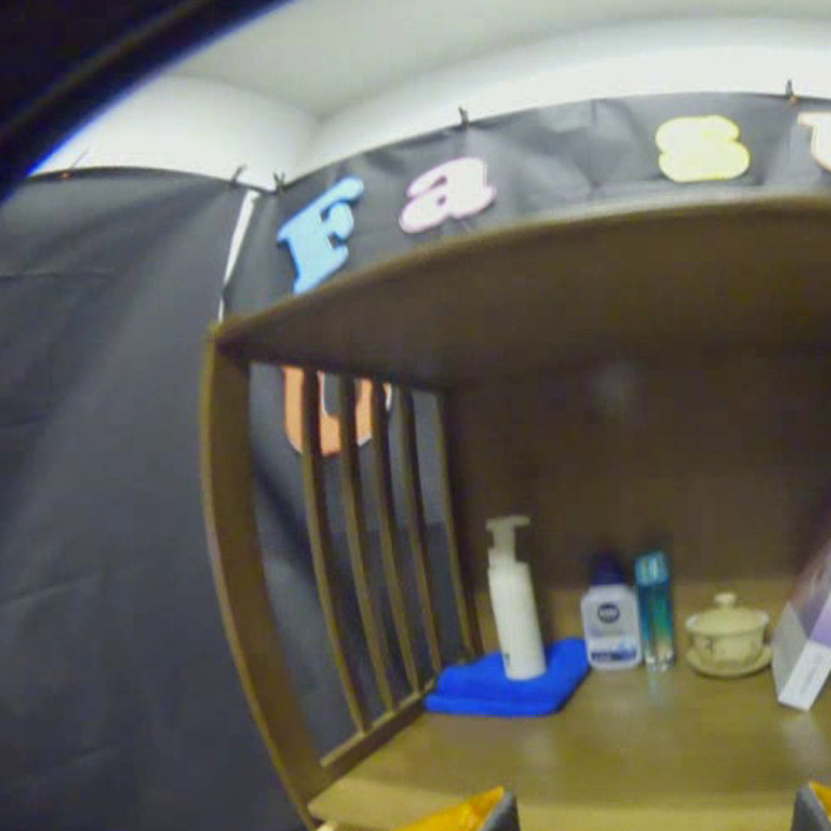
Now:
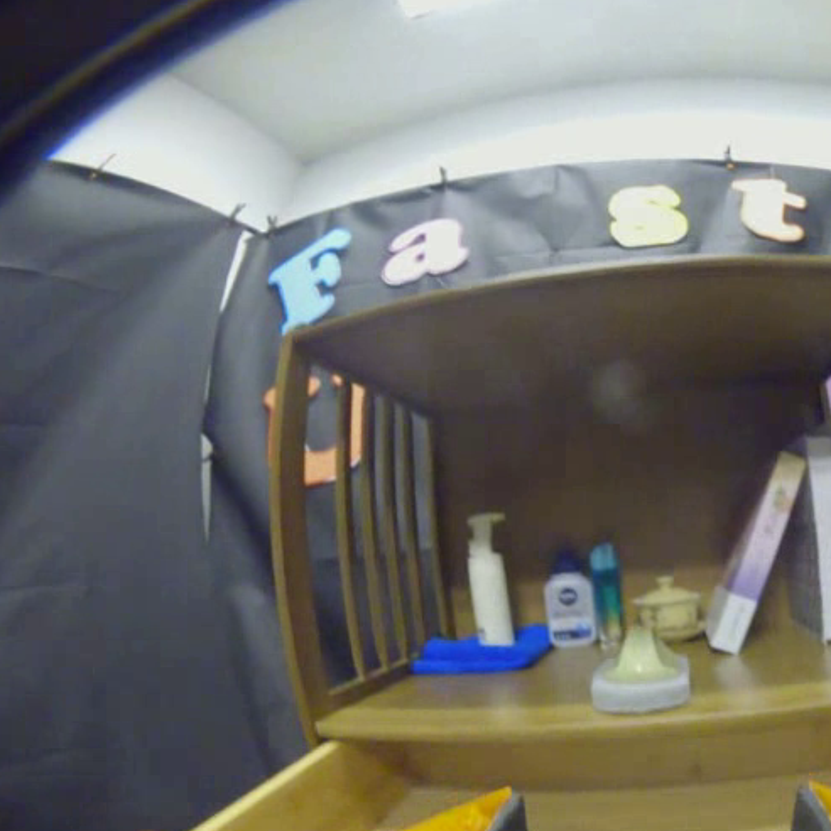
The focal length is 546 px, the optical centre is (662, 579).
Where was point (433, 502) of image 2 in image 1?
[447, 494]
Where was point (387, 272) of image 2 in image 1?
[405, 219]
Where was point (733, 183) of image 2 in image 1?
[799, 117]
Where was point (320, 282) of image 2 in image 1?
[332, 235]
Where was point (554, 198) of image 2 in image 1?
[592, 132]
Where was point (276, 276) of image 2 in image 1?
[285, 233]
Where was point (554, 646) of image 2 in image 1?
[593, 669]
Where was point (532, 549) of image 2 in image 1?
[566, 553]
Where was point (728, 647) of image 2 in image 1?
[799, 703]
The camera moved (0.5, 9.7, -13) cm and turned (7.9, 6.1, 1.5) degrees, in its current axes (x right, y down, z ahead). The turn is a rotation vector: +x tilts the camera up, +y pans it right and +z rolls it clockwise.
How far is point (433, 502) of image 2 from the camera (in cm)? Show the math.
Match in image 1: (447, 494)
Lens distortion: too large to triangulate
Depth ≈ 67.7 cm
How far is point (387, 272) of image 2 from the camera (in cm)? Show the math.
Match in image 1: (405, 219)
Lens distortion: too large to triangulate
Depth ≈ 103.8 cm
